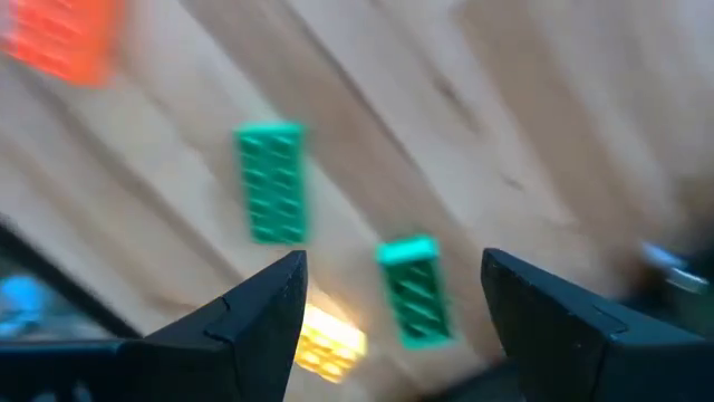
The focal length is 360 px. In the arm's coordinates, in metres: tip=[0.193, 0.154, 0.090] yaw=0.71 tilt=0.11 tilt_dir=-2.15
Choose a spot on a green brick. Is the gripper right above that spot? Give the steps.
Green brick: pixel (269, 141)
Spot straight below the gripper: (401, 168)
Offset right in the image ≈ -0.069 m
Offset up in the image ≈ 0.017 m
Image right, in the arm's axes = (cos(yaw), sin(yaw)) = (cos(0.71), sin(0.71)) = (0.758, 0.652)
Image up, in the arm's axes = (-sin(yaw), cos(yaw)) = (-0.652, 0.758)
Move = offset right × image right + offset up × image up = -0.069 × (0.758, 0.652) + 0.017 × (-0.652, 0.758) = (-0.063, -0.032) m
Target = tip + move = (0.193, 0.154) + (-0.063, -0.032) = (0.130, 0.122) m
Length of the move = √((-0.063)² + (-0.032)²) = 0.071 m
Lined up (within 0.02 m)? 0.071 ≥ 0.02, so no
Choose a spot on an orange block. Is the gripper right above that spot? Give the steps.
Orange block: pixel (60, 35)
Spot straight below the gripper: (401, 168)
Offset right in the image ≈ -0.165 m
Offset up in the image ≈ 0.068 m
Image right, in the arm's axes = (cos(yaw), sin(yaw)) = (cos(0.71), sin(0.71)) = (0.758, 0.652)
Image up, in the arm's axes = (-sin(yaw), cos(yaw)) = (-0.652, 0.758)
Move = offset right × image right + offset up × image up = -0.165 × (0.758, 0.652) + 0.068 × (-0.652, 0.758) = (-0.169, -0.056) m
Target = tip + move = (0.193, 0.154) + (-0.169, -0.056) = (0.024, 0.098) m
Length of the move = √((-0.169)² + (-0.056)²) = 0.178 m
Lined up (within 0.02 m)? 0.178 ≥ 0.02, so no
